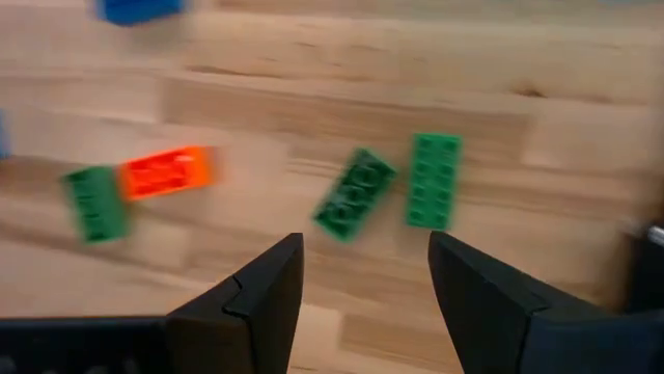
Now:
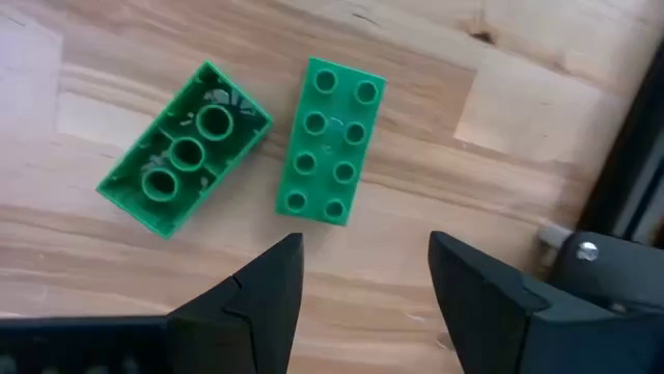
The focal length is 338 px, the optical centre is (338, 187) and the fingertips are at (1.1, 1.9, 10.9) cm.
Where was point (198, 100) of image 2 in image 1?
[356, 167]
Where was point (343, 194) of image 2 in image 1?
[445, 209]
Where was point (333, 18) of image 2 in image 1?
[425, 106]
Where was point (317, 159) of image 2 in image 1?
[426, 189]
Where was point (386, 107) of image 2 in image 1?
[469, 151]
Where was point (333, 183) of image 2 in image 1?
[437, 203]
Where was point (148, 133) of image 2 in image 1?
[333, 188]
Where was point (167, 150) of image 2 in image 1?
[346, 194]
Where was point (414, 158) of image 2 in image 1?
[493, 182]
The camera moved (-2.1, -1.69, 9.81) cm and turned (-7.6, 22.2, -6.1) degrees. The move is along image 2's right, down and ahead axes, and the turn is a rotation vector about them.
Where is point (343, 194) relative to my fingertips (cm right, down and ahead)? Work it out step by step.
In image 1: (445, 209)
Lens distortion: small
Corrected for the turn = (445, 209) rotated by (7.6, -22.2, 6.1) degrees = (310, 168)
Shift in x = 310 - 343 = -33 px
Pixels from centre = 310 - 338 = -28 px
Depth = (focal length * move right - pixels from centre * move ahead) / shift = (338 * (-2.1) - (-28) * 9.81) / (-33) = (-709.8 - (-274.68)) / (-33) = -435.12 / (-33) = 13.2 cm
Right of the camera = (x - centre x) * depth / focal length = (343 - 338) * 13.2 / 338 = 0.2 cm
Down from the camera = (y - centre y) * depth / focal length = (194 - 187) * 13.2 / 338 = 0.3 cm
Offset = (right, down, depth) - fingertips = (0.2, 0.3, 13.2) - (1.1, 1.9, 10.9) = (-0.9, -1.6, 2.3) cm
Between the fingers? no
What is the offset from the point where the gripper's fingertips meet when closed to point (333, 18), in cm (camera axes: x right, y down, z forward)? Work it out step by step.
In image 1: (425, 106)
Lens distortion: small
Corrected for the turn = (425, 106) rotated by (7.6, -22.2, 6.1) degrees = (303, 62)
Shift in y = 62 - 18 = 44 px
Pixels from centre = 62 - 187 = -125 px
Depth = (focal length * move down - pixels from centre * move ahead) / shift = (338 * (-1.69) - (-125) * 9.81) / 44 = (-571.22 - (-1226.25)) / 44 = 655.03 / 44 = 14.9 cm
Right of the camera = (x - centre x) * depth / focal length = (333 - 338) * 14.9 / 338 = -0.2 cm
Down from the camera = (y - centre y) * depth / focal length = (18 - 187) * 14.9 / 338 = -7.4 cm
Offset = (right, down, depth) - fingertips = (-0.2, -7.4, 14.9) - (1.1, 1.9, 10.9) = (-1.3, -9.3, 4.0) cm
Between the fingers? no
